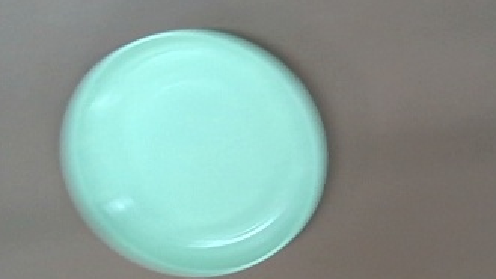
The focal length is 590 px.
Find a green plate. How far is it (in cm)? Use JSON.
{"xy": [195, 147], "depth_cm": 47.6}
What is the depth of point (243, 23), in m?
0.448
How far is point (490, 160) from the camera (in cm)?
48.9
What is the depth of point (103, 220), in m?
0.478
